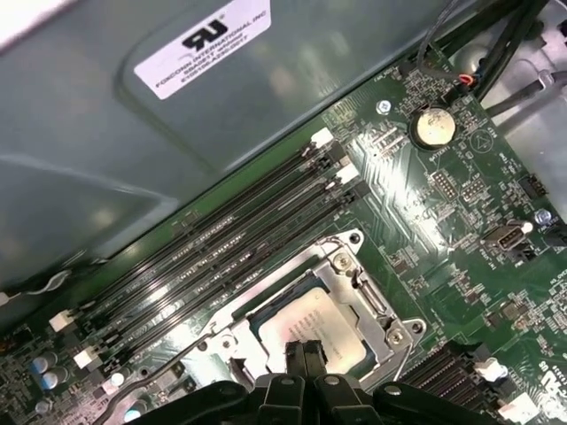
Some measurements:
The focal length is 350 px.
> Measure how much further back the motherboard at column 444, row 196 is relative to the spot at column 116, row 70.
About 12.1 cm
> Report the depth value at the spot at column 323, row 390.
About 10.5 cm
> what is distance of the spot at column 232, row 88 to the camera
About 9.6 cm
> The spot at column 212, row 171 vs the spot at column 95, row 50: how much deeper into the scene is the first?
About 10.5 cm
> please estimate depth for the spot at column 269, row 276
About 17.7 cm
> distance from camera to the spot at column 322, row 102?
About 17.4 cm
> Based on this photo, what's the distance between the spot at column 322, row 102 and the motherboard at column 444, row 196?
About 7.9 cm
